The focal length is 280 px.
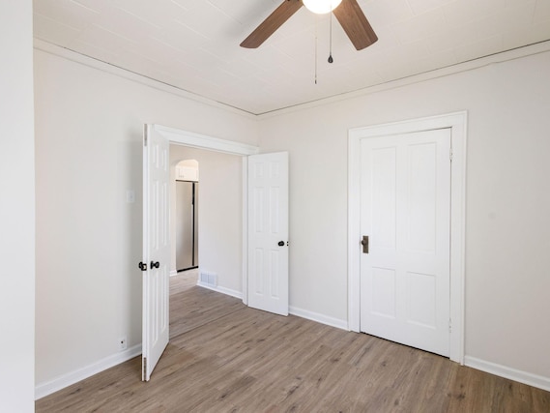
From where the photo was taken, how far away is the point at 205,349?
283cm

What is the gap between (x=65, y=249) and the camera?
2315mm

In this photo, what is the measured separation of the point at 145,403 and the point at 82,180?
1.83 meters

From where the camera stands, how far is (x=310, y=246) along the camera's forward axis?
3.56 metres

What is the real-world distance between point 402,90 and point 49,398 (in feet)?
13.3

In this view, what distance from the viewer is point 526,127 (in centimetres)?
225

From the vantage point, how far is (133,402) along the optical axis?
2.08 m

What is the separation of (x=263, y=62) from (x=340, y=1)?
4.08 feet

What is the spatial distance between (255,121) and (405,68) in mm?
2111

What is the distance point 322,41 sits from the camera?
2.13m

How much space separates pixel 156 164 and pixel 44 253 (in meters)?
1.08

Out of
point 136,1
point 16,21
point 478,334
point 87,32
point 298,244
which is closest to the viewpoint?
point 16,21

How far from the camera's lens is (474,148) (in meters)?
2.47

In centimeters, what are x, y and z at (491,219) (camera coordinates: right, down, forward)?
(187, 11, 240)

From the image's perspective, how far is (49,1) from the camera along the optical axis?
5.78ft

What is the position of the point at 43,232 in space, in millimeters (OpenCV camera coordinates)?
(-1788, 202, 2207)

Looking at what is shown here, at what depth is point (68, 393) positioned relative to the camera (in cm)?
220

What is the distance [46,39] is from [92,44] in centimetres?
31

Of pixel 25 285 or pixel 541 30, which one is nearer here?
pixel 25 285

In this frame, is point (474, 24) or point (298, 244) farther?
point (298, 244)

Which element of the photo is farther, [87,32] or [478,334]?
[478,334]

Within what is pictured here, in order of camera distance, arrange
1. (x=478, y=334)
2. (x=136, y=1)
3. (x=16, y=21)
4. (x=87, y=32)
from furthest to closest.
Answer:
(x=478, y=334)
(x=87, y=32)
(x=136, y=1)
(x=16, y=21)

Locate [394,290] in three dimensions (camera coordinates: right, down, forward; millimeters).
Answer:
(1262, 884, 2933)
